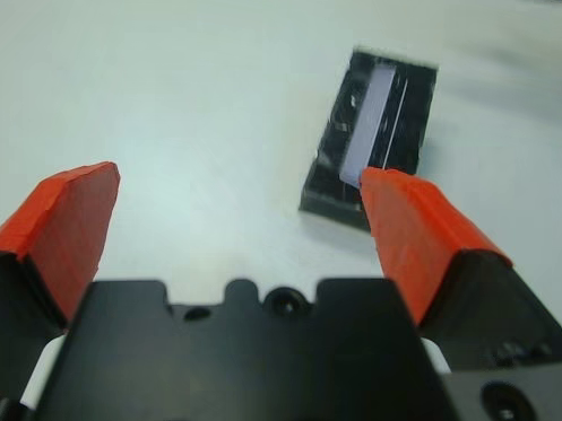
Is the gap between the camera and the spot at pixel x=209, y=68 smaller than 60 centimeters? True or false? true
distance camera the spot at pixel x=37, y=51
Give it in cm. 30.2 centimeters
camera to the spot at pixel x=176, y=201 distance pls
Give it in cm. 20.7 centimeters
